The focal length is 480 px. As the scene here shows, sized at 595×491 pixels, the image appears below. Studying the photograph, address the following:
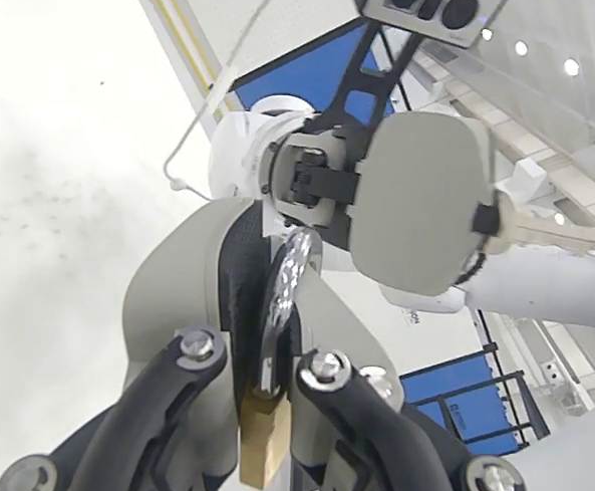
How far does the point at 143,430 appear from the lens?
75 millimetres

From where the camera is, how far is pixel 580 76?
7892 mm

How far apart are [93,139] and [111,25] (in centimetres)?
20.0

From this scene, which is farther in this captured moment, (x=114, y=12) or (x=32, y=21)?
(x=114, y=12)

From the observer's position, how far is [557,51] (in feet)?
26.261

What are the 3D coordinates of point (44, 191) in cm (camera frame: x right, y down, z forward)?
(-17.7, -3.8, 32.5)

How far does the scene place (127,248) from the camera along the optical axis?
40.4 centimetres

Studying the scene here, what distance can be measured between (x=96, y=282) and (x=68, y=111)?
0.492 feet

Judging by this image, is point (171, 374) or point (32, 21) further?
point (32, 21)

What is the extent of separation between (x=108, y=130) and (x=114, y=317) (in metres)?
0.188

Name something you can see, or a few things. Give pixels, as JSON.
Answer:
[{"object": "key", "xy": [547, 230]}, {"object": "lock", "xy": [260, 441]}]

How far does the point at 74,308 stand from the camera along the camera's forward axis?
31.6 cm

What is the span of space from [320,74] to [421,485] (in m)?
3.537

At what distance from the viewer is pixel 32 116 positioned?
340 millimetres

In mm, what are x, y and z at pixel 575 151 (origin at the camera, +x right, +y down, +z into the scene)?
(4813, -1633, 8462)

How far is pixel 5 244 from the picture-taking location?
0.275 m

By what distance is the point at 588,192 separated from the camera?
8.084 meters
